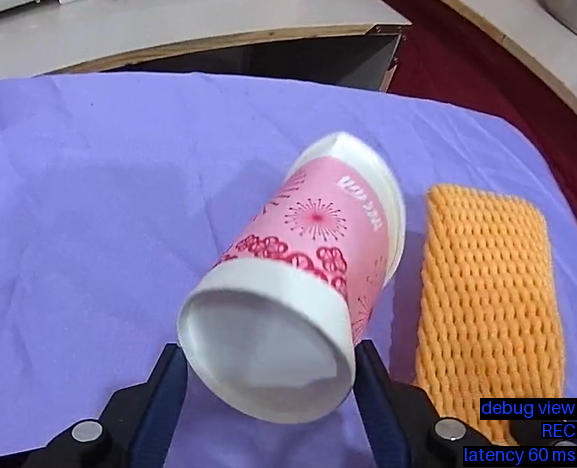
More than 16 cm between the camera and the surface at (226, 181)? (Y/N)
Y

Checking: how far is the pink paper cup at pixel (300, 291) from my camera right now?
It's 9.7 cm away.

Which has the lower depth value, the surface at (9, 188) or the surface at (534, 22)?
Going with the surface at (9, 188).

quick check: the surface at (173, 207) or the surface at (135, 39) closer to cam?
Going with the surface at (173, 207).

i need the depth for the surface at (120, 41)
Maybe 35.2 cm.

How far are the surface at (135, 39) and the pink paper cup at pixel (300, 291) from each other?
Roughly 36.6 cm in a straight line.

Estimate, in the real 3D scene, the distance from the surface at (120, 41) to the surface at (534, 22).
Approximately 55.7 cm.

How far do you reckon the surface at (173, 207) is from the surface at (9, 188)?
Just about 9.9 cm.

